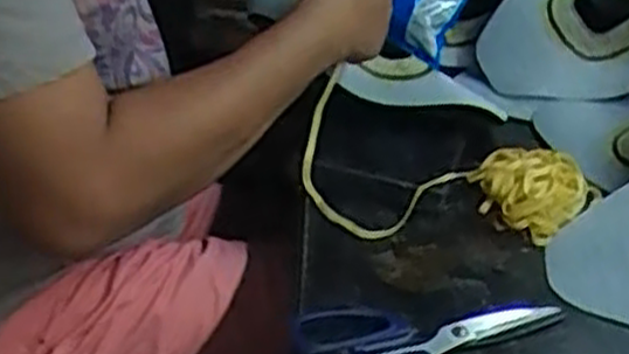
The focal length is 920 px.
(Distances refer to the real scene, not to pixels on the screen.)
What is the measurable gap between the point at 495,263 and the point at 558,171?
0.316ft

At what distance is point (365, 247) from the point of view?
0.655m

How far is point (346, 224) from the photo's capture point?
0.675m

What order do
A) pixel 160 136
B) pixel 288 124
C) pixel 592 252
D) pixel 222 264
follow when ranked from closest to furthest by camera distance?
1. pixel 160 136
2. pixel 592 252
3. pixel 222 264
4. pixel 288 124

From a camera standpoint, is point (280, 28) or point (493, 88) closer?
point (280, 28)

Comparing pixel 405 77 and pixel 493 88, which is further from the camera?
pixel 493 88

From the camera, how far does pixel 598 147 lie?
0.788 m

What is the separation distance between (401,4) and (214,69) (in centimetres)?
32.8

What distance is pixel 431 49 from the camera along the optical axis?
2.928ft

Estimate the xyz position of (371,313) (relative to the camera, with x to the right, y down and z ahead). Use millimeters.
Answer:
(36, 87, 585)

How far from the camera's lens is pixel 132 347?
2.344 ft

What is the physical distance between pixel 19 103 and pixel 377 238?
10.38 inches

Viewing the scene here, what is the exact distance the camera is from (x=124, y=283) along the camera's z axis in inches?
27.45

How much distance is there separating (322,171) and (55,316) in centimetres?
22.3

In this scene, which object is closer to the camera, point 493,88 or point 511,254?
point 511,254

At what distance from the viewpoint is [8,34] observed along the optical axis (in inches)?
21.42

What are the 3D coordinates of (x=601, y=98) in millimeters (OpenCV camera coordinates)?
(269, -73, 840)

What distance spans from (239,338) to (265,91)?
21.8 cm

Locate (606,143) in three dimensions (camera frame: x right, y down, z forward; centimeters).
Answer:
(25.7, -3.0, 79.2)

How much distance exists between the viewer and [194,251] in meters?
0.749

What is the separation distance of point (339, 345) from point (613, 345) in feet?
0.591

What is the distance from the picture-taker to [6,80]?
0.545 metres

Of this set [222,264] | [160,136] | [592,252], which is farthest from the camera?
[222,264]
